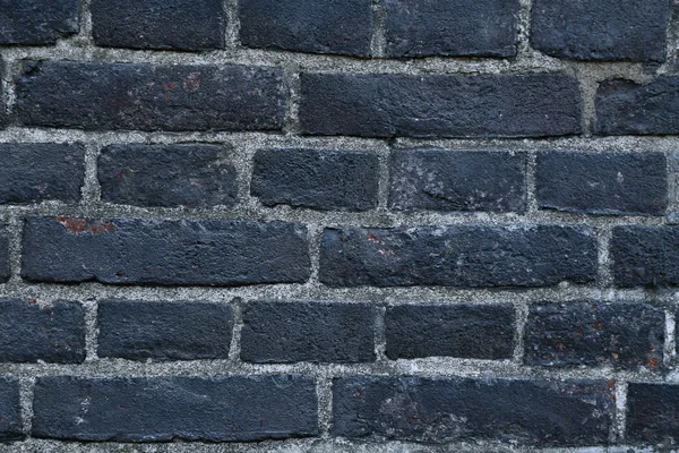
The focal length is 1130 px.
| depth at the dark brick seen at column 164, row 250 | 0.85 meters |
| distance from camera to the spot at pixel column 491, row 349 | 0.86 meters |
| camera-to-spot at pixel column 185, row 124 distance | 0.85 meters |
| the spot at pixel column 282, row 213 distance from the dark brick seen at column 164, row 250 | 0.09 meters |
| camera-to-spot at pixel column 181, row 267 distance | 0.85 meters |
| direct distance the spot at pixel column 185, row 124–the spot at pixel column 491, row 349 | 0.29 meters |
